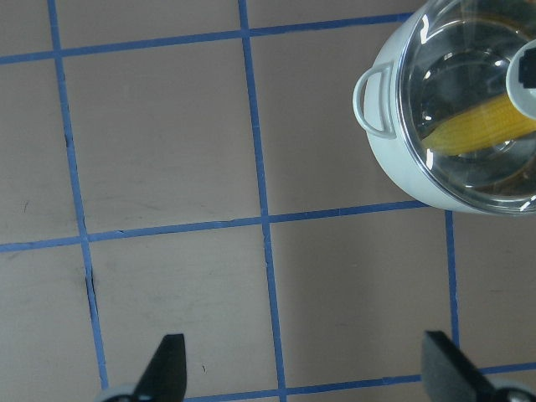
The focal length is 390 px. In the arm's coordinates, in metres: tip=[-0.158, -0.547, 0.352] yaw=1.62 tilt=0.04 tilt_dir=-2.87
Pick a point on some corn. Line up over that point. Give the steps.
Corn: at (494, 121)
Spot straight below the gripper: (282, 227)
Gap right in the image ≈ 0.223 m
Gap up in the image ≈ 0.123 m
Image right, in the arm's axes = (cos(yaw), sin(yaw)) = (cos(1.62), sin(1.62)) = (-0.049, 0.999)
Image up, in the arm's axes = (-sin(yaw), cos(yaw)) = (-0.999, -0.049)
Move = gap right × image right + gap up × image up = 0.223 × (-0.049, 0.999) + 0.123 × (-0.999, -0.049) = (-0.134, 0.217) m
New position = tip + move = (-0.158, -0.547) + (-0.134, 0.217) = (-0.292, -0.330) m
Distance to move = √((-0.134)² + 0.217²) = 0.255 m
Lined up before the move (within 0.02 m)? 0.255 ≥ 0.02, so no
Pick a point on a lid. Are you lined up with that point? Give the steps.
Lid: at (467, 121)
Spot straight below the gripper: (282, 227)
Gap right in the image ≈ 0.197 m
Gap up in the image ≈ 0.125 m
Image right, in the arm's axes = (cos(yaw), sin(yaw)) = (cos(1.62), sin(1.62)) = (-0.049, 0.999)
Image up, in the arm's axes = (-sin(yaw), cos(yaw)) = (-0.999, -0.049)
Move = gap right × image right + gap up × image up = 0.197 × (-0.049, 0.999) + 0.125 × (-0.999, -0.049) = (-0.135, 0.191) m
New position = tip + move = (-0.158, -0.547) + (-0.135, 0.191) = (-0.293, -0.356) m
Distance to move = √((-0.135)² + 0.191²) = 0.234 m
Lined up (within 0.02 m)? 0.234 ≥ 0.02, so no
